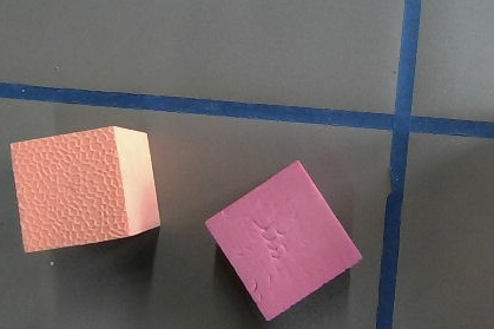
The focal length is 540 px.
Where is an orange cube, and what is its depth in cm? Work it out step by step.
Pixel: (85, 183)
Edge pixels: (18, 197), (152, 176)
Size in pixels = sqrt((152 - 18)^2 + (197 - 176)^2) = 136 px
Physical size ≈ 7.8 cm
Distance from the camera = focal length * physical size / size in pixels = 540 * 7.8 / 136 = 31.0 cm
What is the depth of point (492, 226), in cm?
32.9
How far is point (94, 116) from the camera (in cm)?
35.3
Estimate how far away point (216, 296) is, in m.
0.343
